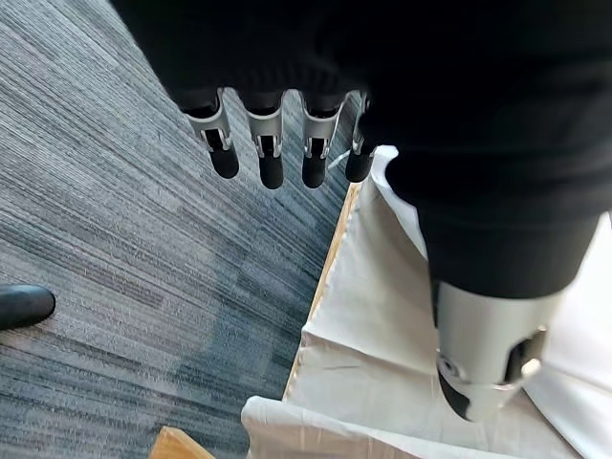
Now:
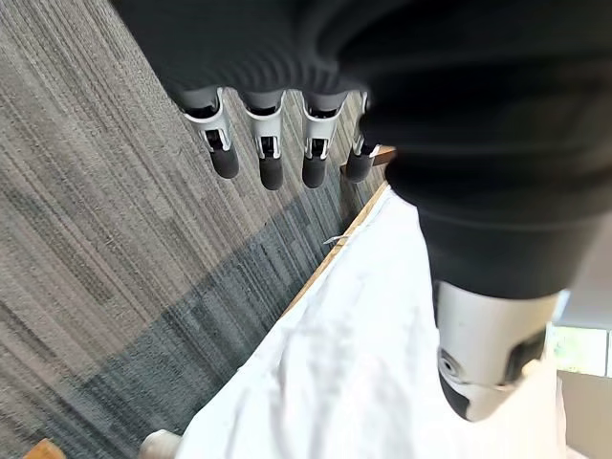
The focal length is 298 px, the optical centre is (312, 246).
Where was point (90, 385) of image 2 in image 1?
[180, 374]
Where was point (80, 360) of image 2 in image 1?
[163, 359]
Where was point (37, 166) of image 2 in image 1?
[36, 209]
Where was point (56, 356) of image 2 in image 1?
[141, 363]
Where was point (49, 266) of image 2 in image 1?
[96, 294]
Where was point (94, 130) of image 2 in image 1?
[67, 149]
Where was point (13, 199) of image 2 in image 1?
[32, 249]
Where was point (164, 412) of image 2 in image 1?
[249, 371]
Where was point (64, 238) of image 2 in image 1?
[96, 265]
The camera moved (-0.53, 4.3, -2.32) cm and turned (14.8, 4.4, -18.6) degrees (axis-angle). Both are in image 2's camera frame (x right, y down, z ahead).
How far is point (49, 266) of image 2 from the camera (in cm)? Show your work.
Match in image 1: (96, 294)
Lens distortion: small
Corrected for the turn = (96, 294) rotated by (-14.8, -4.4, 18.6) degrees = (30, 296)
Disparity in y = 296 - 266 = 30 px
Pixels from centre = 296 - 246 = 50 px
Depth = (focal length · move down - pixels from centre · move ahead) / disparity = (298 · 4.3 - 50 · (-2.32)) / 30 = (1281.4 - (-116)) / 30 = 1397.4 / 30 = 46.6 cm
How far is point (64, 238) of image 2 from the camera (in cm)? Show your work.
Match in image 1: (96, 265)
Lens distortion: small
Corrected for the turn = (96, 265) rotated by (-14.8, -4.4, 18.6) degrees = (47, 266)
Disparity in y = 266 - 238 = 28 px
Pixels from centre = 266 - 246 = 20 px
Depth = (focal length · move down - pixels from centre · move ahead) / disparity = (298 · 4.3 - 20 · (-2.32)) / 28 = (1281.4 - (-46.4)) / 28 = 1327.8 / 28 = 47.4 cm
